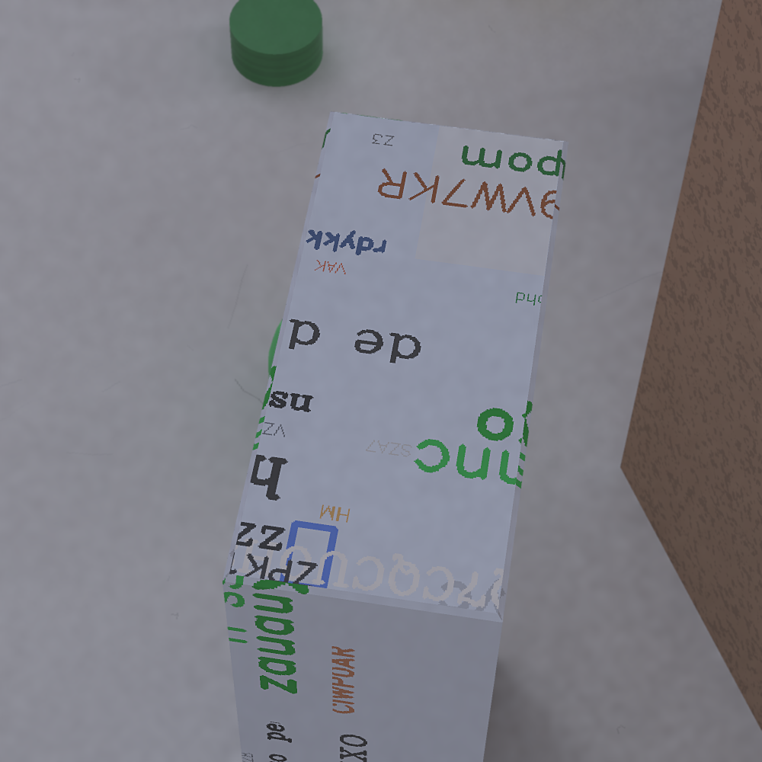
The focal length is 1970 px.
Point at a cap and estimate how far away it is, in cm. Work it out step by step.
Location: (276, 40)
Edges: (231, 43), (322, 43)
Span in the image = 322 − 231 = 91 px
Actual span ≈ 2.5 cm
Distance from the camera = focal length × actual span / span in the image = 1970 × 2.5 / 91 = 54.1 cm
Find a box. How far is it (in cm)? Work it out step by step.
Location: (393, 447)
Edges: (257, 431), (522, 467)
Span in the image = √((522 − 257)² + (467 − 431)²) = 267 px
Actual span ≈ 3.7 cm
Distance from the camera = focal length × actual span / span in the image = 1970 × 3.7 / 267 = 27.3 cm
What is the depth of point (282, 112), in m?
0.546
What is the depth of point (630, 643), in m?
0.456
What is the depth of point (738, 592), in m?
0.432
